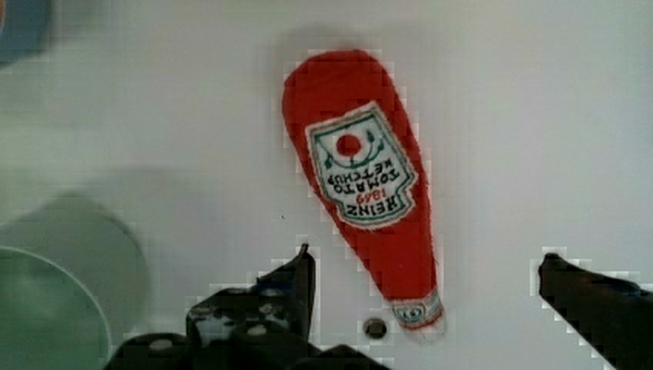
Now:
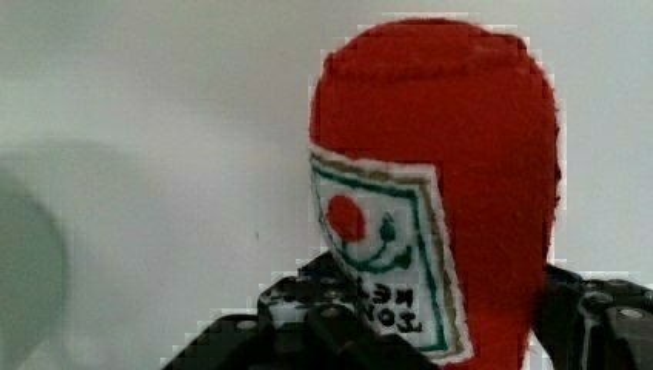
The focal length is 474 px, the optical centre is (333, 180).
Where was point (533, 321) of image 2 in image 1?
moved
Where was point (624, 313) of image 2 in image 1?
on the gripper
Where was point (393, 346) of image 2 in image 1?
on the gripper
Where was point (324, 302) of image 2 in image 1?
on the gripper
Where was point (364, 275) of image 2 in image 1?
moved
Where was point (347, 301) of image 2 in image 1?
on the gripper
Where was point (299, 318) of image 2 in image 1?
on the gripper
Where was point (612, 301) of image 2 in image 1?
on the gripper
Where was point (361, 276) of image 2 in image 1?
moved
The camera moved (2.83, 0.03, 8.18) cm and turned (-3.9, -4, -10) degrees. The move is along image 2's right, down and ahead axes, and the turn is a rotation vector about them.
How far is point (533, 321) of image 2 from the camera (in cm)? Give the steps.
Match in image 1: it moved, so can't triangulate
Depth ≈ 14.2 cm
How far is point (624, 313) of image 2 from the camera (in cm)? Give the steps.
Match in image 1: it moves with the camera, so can't triangulate
Depth ≈ 11.4 cm
